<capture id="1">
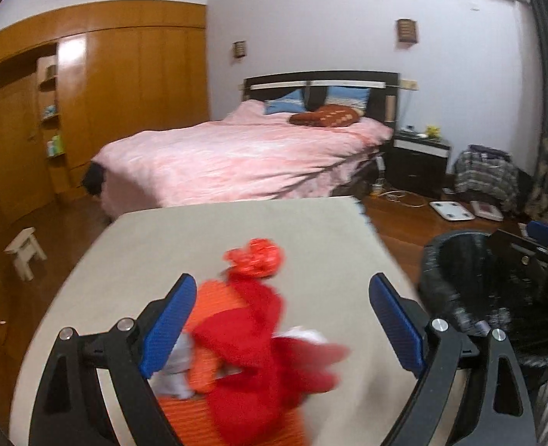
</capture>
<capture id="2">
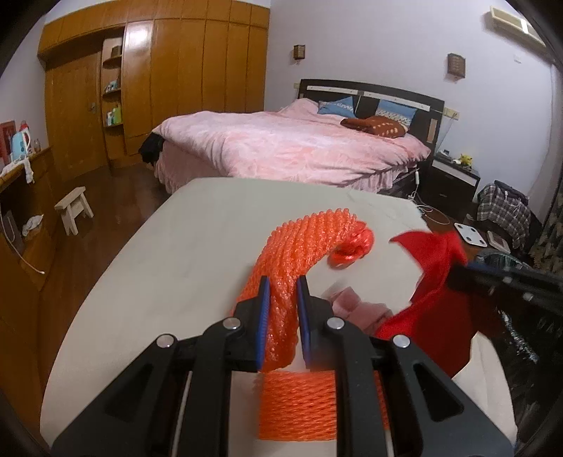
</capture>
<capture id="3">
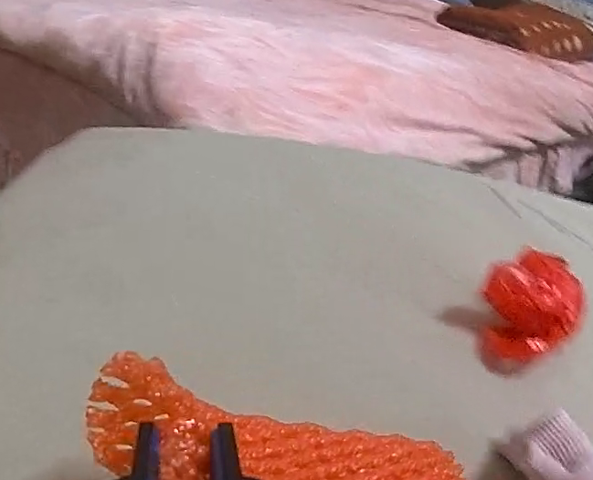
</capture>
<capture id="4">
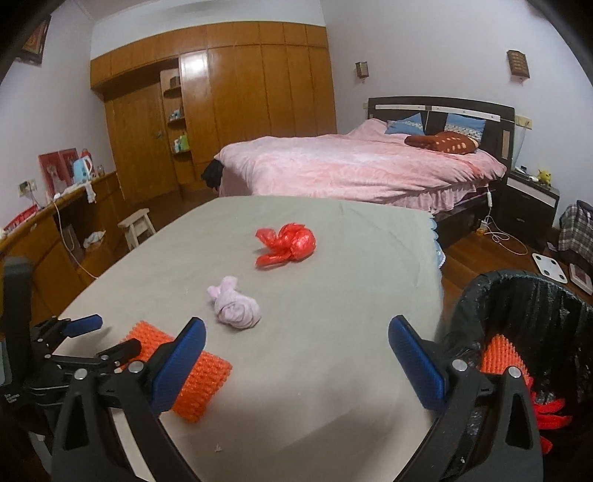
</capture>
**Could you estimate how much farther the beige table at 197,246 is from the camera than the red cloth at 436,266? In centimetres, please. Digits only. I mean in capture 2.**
18.4

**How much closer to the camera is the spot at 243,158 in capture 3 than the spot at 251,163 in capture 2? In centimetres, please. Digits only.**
14.7

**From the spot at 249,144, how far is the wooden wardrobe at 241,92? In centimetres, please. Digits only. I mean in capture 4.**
169.9

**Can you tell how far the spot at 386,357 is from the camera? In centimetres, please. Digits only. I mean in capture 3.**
27.7

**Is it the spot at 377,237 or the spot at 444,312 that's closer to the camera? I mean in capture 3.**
spot at 444,312

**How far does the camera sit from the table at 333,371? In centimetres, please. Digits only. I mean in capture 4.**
17.2

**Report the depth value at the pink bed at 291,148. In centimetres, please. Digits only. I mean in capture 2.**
73.8

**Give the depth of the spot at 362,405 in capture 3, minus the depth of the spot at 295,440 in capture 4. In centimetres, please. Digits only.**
12.3

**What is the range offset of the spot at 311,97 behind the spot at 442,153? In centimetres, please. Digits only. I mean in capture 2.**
91.1

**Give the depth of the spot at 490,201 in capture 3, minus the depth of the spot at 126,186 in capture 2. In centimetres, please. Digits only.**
-132.0

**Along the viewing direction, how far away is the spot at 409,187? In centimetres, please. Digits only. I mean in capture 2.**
153.4

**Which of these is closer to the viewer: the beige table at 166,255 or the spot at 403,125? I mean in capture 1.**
beige table at 166,255

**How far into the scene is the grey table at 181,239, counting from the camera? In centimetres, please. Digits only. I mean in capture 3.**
35.2

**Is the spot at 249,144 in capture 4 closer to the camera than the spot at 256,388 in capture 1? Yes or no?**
no

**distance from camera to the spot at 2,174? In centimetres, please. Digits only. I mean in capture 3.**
120.6

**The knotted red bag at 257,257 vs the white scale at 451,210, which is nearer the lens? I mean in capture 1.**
knotted red bag

